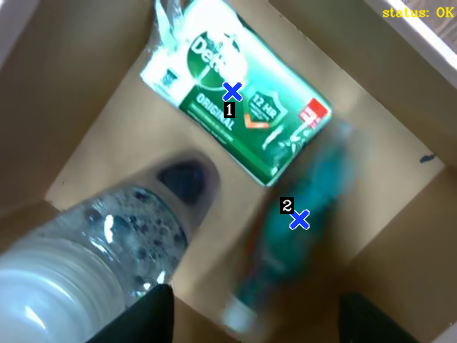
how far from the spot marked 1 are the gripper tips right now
0.105 m.
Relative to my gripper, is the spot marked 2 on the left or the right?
My answer: right.
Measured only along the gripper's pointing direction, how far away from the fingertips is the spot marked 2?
That'd be 0.108 m.
